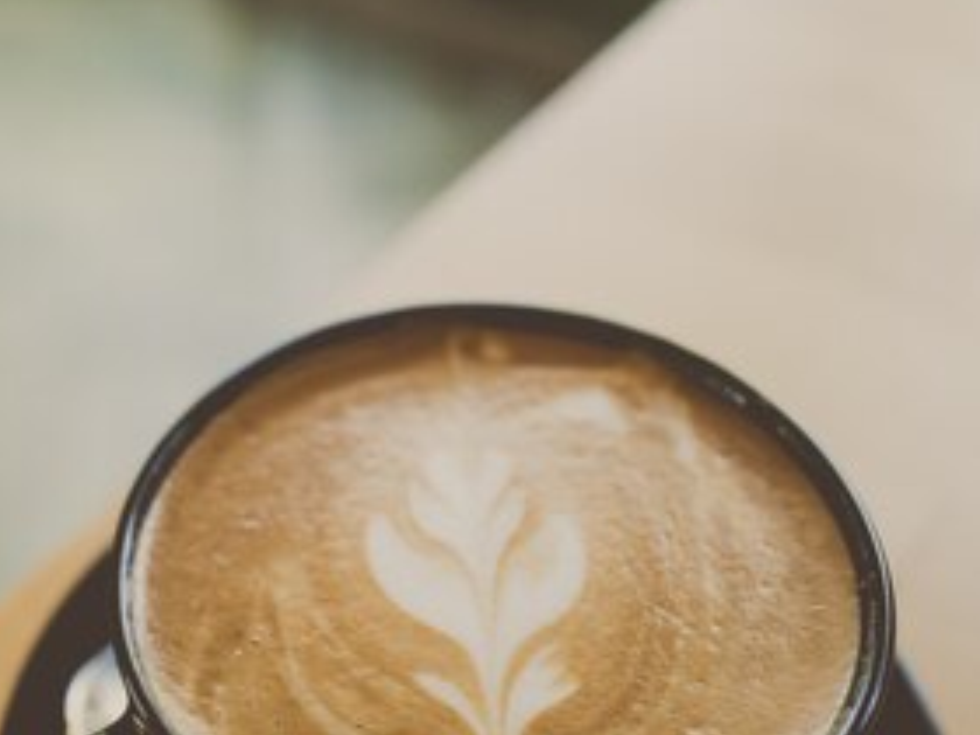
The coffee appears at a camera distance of 0.284 metres.
